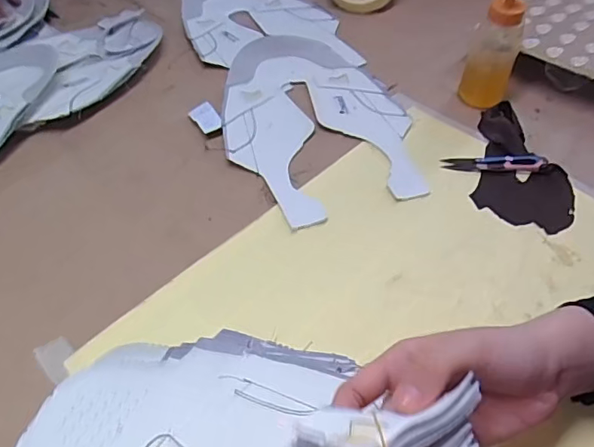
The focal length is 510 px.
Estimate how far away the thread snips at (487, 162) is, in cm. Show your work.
Edges: (441, 162), (548, 162)
Physical span ≈ 10.8 cm
Apparent span = 548 - 441 = 107 px
Distance from the camera = focal length · physical span / apparent span = 510 · 10.8 / 107 = 51.5 cm
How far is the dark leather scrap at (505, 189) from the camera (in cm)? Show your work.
Edges: (481, 112), (571, 224)
Physical span ≈ 14.5 cm
Apparent span = √((571 - 481)² + (224 - 112)²) = 144 px
Distance from the camera = focal length · physical span / apparent span = 510 · 14.5 / 144 = 51.4 cm
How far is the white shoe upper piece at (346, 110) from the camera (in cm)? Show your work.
Edges: (222, 127), (409, 127)
Physical span ≈ 20.9 cm
Apparent span = 409 - 222 = 187 px
Distance from the camera = focal length · physical span / apparent span = 510 · 20.9 / 187 = 57.0 cm
